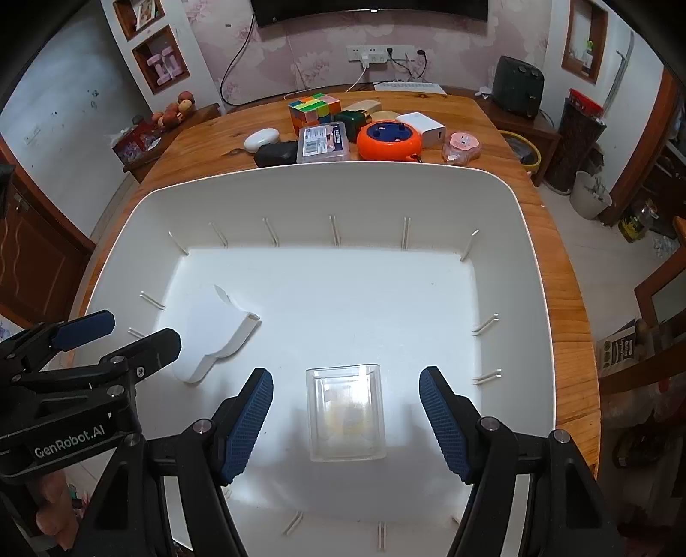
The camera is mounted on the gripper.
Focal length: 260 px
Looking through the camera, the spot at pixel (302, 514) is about 14.2 cm away.
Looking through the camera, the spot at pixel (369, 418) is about 16.8 cm away.
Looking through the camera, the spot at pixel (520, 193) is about 24.4 cm away.
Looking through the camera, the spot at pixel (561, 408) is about 14.8 cm away.
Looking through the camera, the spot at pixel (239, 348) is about 19.9 cm away.
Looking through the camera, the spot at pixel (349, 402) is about 17.5 cm away.
